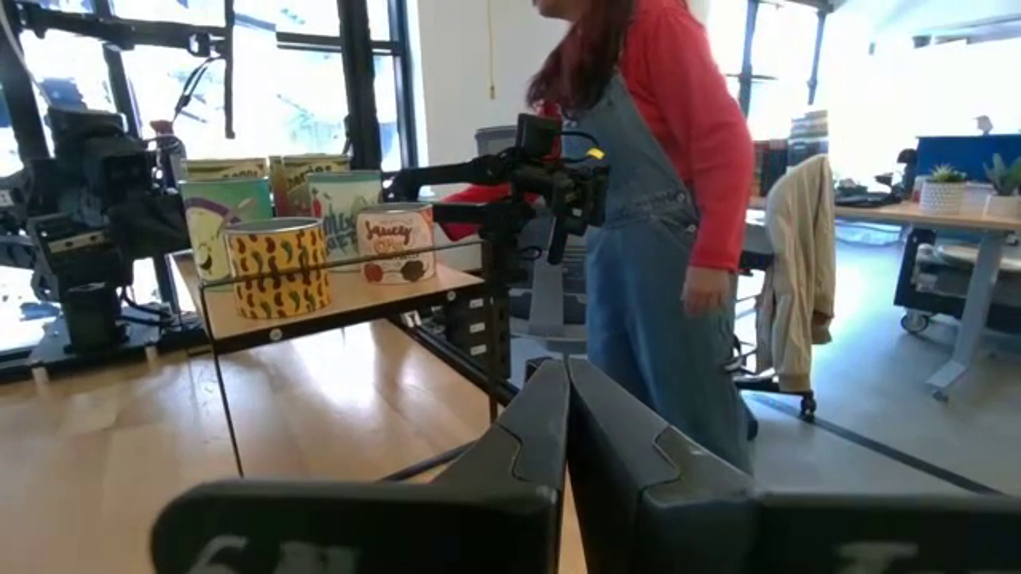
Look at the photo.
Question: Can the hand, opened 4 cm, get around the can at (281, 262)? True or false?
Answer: false

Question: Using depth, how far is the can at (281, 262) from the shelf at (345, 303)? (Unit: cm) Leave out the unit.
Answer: 6

